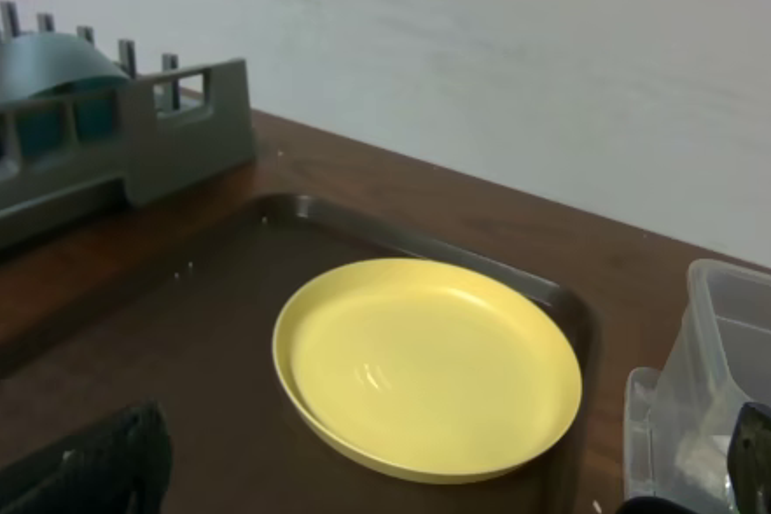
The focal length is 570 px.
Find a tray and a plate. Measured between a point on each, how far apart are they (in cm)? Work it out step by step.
Tray: pixel (270, 499), depth ~ 26.0 cm
Plate: pixel (425, 361), depth ~ 35.6 cm
Difference across the image ~ 8.2 cm
Depth difference = 35.6 - 26.0 = 9.6 cm
Straight-line distance = sqrt(difference across the image**2 + depth difference**2) = sqrt(8.2**2 + 9.6**2) = 12.6 cm
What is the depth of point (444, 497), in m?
0.278
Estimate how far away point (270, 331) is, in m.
0.357
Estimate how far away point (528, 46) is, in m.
0.561
